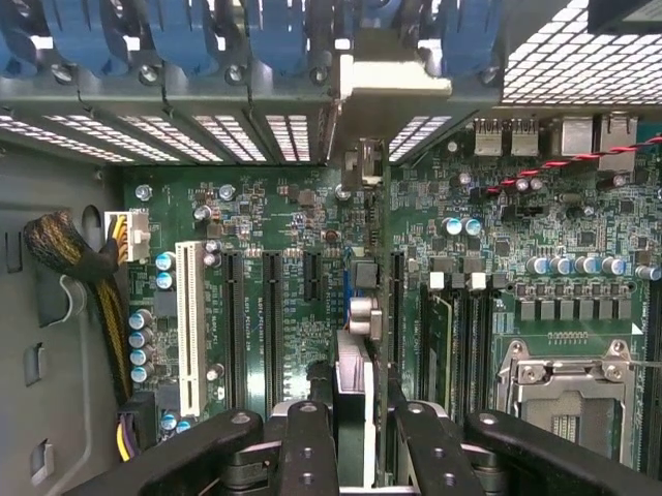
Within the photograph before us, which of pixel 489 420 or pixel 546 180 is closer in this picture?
pixel 489 420

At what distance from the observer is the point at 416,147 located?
15.8 centimetres

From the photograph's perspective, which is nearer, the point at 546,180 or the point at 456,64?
the point at 456,64

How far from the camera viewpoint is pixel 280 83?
98 millimetres

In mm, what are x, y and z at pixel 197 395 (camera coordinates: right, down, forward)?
(-65, 70, 198)

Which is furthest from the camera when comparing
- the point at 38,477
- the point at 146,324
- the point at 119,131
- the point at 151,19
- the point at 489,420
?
the point at 146,324

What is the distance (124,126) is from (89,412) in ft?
0.450

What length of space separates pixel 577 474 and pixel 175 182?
195 millimetres

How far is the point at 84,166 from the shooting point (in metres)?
0.181

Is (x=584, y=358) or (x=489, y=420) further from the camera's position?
(x=584, y=358)

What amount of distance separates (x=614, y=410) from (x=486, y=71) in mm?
212

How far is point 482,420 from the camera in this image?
102 millimetres

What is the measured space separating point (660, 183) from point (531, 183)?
7.8 centimetres

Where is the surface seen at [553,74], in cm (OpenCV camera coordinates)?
(7.7, -6.1, 13.8)

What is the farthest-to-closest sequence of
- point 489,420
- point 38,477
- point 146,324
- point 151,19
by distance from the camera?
point 146,324 → point 38,477 → point 489,420 → point 151,19

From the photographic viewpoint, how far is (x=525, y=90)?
15.5cm

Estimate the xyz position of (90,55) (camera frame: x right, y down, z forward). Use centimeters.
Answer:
(-5.2, -4.3, 8.7)

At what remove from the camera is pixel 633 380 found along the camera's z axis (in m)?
0.217

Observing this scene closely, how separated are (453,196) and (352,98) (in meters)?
0.124

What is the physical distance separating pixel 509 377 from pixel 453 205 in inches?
3.76

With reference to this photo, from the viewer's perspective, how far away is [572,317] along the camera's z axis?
209mm

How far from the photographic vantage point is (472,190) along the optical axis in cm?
20.7

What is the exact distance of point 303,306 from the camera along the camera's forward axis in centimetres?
21.1
